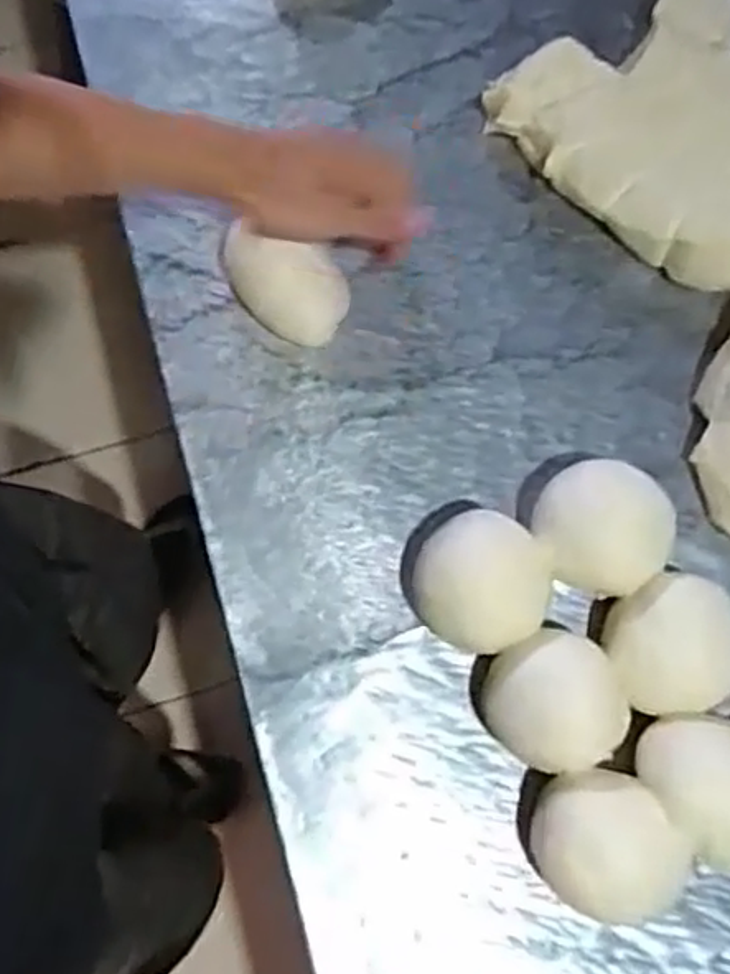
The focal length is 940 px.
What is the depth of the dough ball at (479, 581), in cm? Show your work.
Edge pixels: (479, 508), (479, 655)
Physical span ~ 8.5 cm
Span in the image = 655 - 508 = 147 px
Depth = focal length * physical span / span in the image = 940 * 8.5 / 147 = 54.4 cm
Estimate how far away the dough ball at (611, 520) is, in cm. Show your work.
Edge pixels: (528, 526), (676, 526)
Physical span ~ 8.7 cm
Span in the image = 676 - 528 = 148 px
Depth = focal length * physical span / span in the image = 940 * 8.7 / 148 = 55.3 cm
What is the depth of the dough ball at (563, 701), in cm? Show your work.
Edge pixels: (478, 701), (627, 702)
Physical span ~ 8.2 cm
Span in the image = sqrt((627 - 478)**2 + (702 - 701)**2) = 149 px
Depth = focal length * physical span / span in the image = 940 * 8.2 / 149 = 51.7 cm
